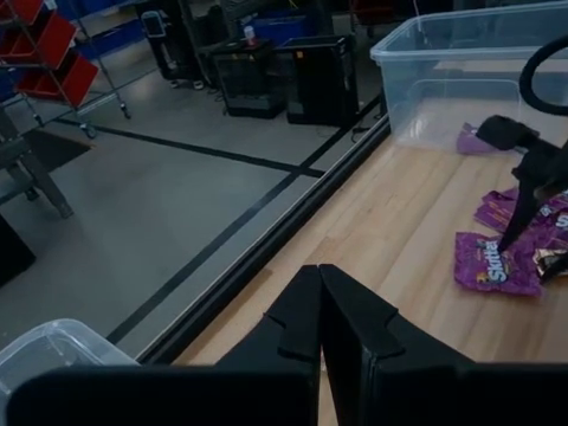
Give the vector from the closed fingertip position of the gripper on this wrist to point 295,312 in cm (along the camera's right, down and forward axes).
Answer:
(-0.7, 0.0, -3.5)

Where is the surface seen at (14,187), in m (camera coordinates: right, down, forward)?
(-1.894, -0.179, 2.646)

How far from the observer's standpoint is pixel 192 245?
6.280ft

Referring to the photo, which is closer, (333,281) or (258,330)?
(258,330)

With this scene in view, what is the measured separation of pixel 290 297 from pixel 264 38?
300.9 cm

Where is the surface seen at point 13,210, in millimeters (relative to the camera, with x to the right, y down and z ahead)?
(-1924, -21, 2675)

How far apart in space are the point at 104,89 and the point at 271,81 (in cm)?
231.4

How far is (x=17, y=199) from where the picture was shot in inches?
110.32

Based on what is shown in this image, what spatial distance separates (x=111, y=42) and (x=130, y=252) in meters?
3.794

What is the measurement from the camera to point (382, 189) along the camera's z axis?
51.9 cm

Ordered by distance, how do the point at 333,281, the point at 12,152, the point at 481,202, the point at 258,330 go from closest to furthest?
1. the point at 258,330
2. the point at 333,281
3. the point at 481,202
4. the point at 12,152

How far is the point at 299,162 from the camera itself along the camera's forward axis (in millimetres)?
2329

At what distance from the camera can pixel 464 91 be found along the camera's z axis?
0.487 m

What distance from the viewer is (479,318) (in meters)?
0.338

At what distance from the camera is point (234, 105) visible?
3.129 meters

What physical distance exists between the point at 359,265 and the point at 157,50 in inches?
162.67

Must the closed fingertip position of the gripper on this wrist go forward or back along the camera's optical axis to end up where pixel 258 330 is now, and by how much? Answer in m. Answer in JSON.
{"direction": "back", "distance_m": 0.042}

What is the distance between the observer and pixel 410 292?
377 mm

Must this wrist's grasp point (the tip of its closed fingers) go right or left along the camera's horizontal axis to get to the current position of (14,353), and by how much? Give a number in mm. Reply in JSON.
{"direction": "left", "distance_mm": 170}

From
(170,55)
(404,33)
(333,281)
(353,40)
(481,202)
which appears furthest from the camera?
(170,55)

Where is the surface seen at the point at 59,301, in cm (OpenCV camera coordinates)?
(-106.9, 42.0, 179.4)

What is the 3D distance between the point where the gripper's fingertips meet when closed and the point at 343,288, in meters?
0.022

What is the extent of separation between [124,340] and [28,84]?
3.179 meters

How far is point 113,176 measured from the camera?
9.039ft

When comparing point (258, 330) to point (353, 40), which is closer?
point (258, 330)

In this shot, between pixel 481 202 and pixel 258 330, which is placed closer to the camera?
pixel 258 330

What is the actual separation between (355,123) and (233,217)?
1115 mm
